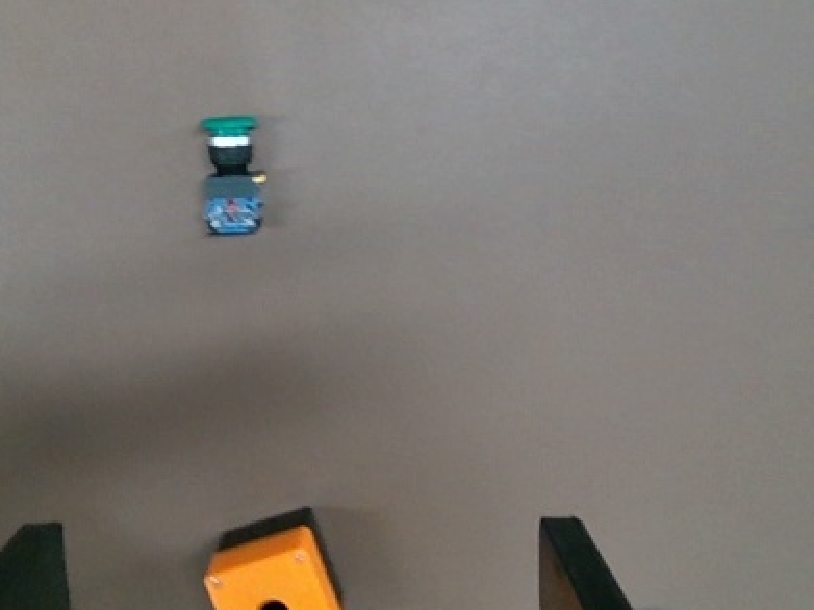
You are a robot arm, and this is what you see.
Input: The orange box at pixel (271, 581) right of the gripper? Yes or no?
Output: No
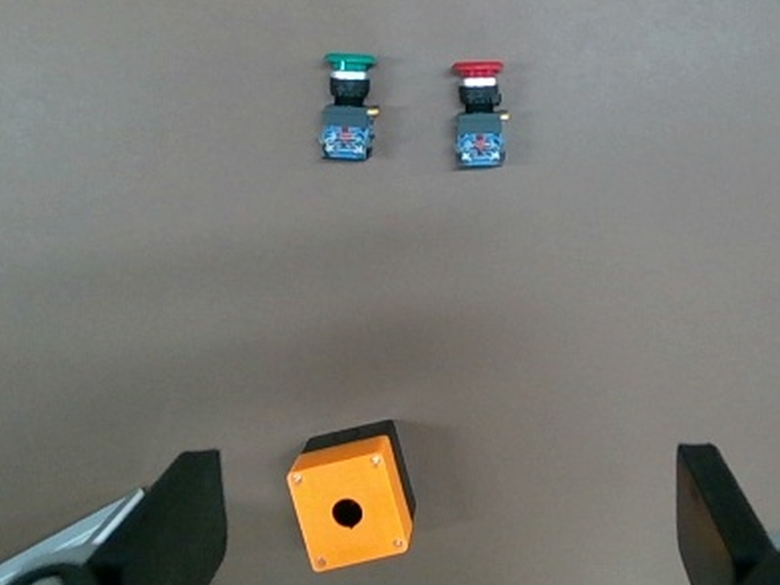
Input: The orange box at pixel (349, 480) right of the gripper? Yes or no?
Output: No
